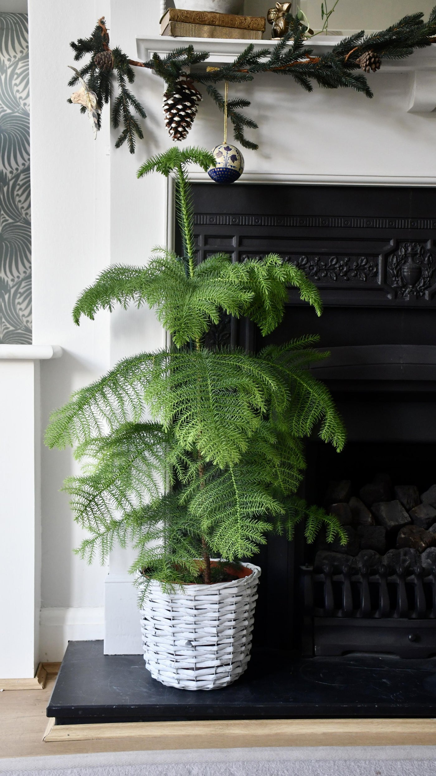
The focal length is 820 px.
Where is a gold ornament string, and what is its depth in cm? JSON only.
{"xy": [225, 102], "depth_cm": 157.3}
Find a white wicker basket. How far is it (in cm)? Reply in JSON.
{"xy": [200, 631], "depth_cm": 145.7}
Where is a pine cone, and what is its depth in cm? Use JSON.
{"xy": [181, 108], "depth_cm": 151.5}
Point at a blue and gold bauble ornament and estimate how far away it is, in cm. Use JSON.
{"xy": [226, 156], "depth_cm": 151.2}
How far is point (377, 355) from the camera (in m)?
1.660
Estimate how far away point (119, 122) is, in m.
1.586
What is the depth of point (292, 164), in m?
1.636
